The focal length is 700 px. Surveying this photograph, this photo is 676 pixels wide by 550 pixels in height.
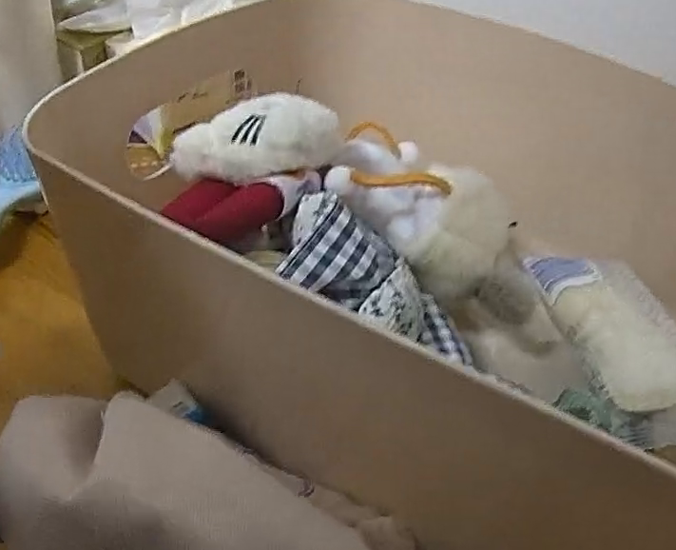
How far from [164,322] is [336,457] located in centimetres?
6.9

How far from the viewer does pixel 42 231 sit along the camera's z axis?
394 mm

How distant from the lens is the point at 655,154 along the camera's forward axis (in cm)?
29.8

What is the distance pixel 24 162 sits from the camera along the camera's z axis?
0.399m

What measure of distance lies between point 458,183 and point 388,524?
14.9 cm

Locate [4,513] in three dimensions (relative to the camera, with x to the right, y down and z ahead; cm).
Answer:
(-8.3, 5.5, 15.4)

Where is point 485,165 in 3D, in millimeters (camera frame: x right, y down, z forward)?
(72, -56, 347)

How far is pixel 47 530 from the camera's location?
0.481 ft

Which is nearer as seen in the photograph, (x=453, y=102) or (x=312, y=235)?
(x=312, y=235)

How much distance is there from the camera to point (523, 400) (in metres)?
0.137

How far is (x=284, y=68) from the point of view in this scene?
35.9 cm

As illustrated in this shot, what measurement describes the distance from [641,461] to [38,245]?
0.348m

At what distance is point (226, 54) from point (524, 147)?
148 mm

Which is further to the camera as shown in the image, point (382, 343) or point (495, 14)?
point (495, 14)

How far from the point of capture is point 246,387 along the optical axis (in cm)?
21.0

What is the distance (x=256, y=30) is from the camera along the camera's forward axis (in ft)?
1.123

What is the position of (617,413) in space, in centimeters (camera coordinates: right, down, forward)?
(9.4, 4.4, 22.4)

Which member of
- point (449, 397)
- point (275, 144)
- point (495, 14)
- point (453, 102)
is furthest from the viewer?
point (495, 14)

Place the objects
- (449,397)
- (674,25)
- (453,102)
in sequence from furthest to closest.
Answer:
(674,25)
(453,102)
(449,397)

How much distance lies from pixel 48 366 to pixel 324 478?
0.533 feet

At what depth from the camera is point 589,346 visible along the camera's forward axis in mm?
254

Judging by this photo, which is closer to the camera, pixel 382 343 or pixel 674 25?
pixel 382 343

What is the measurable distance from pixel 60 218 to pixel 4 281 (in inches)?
6.05
